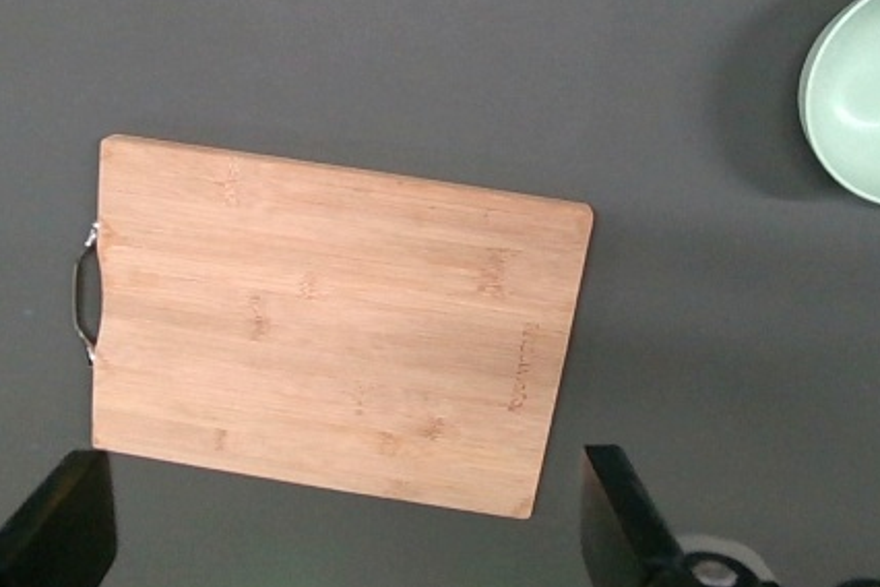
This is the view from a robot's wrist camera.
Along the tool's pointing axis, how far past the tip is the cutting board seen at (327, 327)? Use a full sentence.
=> The approach-axis offset between the TCP and the cutting board is 39cm.
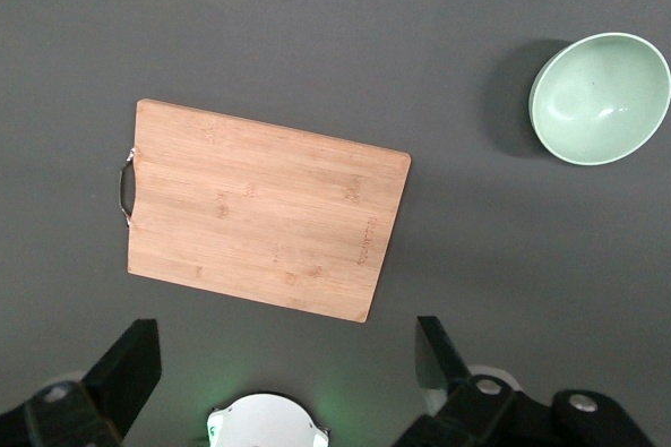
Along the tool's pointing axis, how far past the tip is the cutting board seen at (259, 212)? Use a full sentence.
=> The approach-axis offset between the TCP and the cutting board is 38cm.
